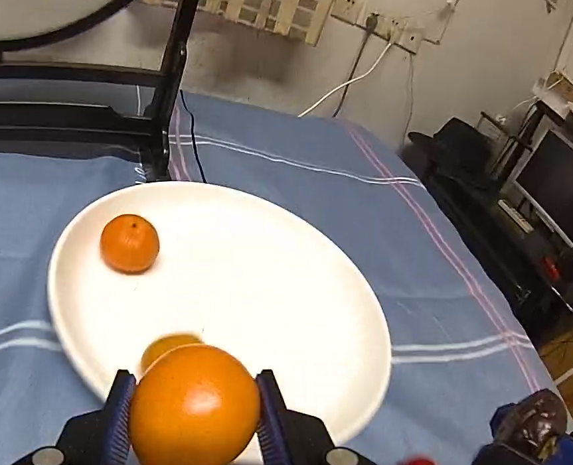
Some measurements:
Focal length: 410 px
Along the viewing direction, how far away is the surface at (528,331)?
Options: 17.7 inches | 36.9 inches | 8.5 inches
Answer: 36.9 inches
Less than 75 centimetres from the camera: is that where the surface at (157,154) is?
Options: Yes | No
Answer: Yes
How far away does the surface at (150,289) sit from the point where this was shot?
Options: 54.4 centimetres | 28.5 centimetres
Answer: 28.5 centimetres
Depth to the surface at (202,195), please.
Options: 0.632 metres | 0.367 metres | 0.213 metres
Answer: 0.367 metres
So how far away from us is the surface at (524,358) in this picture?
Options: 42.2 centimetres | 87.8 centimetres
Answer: 42.2 centimetres
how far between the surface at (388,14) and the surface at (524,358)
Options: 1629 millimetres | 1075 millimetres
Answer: 1075 millimetres
